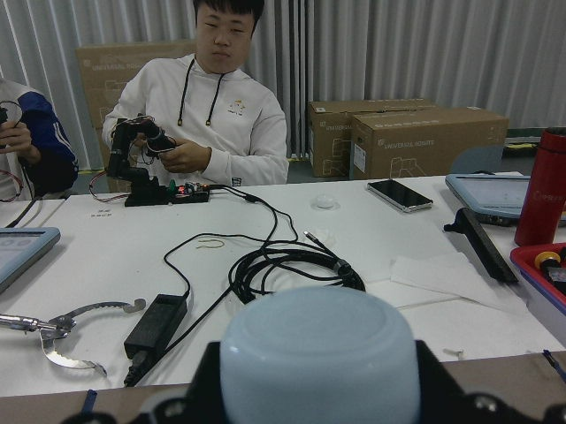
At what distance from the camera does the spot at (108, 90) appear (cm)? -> 252 cm
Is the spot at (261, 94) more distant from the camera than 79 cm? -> Yes
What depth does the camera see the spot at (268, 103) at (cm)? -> 133 cm
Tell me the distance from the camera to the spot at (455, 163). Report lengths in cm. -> 260 cm
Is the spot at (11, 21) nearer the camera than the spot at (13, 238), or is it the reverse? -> The spot at (13, 238)
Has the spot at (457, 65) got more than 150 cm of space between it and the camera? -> Yes
